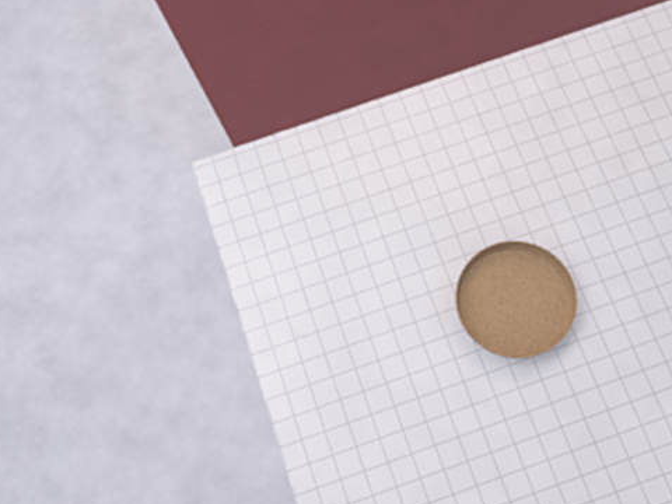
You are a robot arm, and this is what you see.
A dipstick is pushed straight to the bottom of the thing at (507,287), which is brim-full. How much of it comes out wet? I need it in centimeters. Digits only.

1.2

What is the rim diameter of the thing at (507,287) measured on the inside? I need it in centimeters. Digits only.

9.0

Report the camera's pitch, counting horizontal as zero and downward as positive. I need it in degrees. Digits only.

71

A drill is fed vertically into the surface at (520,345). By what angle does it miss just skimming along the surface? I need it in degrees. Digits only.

90

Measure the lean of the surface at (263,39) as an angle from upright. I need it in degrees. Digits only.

0

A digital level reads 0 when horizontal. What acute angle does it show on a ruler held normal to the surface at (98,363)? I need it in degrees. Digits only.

90

